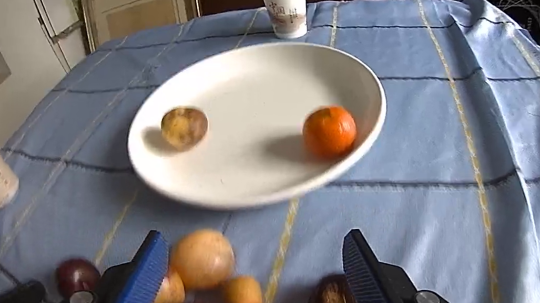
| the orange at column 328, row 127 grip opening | 4.3 cm |
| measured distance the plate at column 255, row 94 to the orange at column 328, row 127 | 14.5 cm |
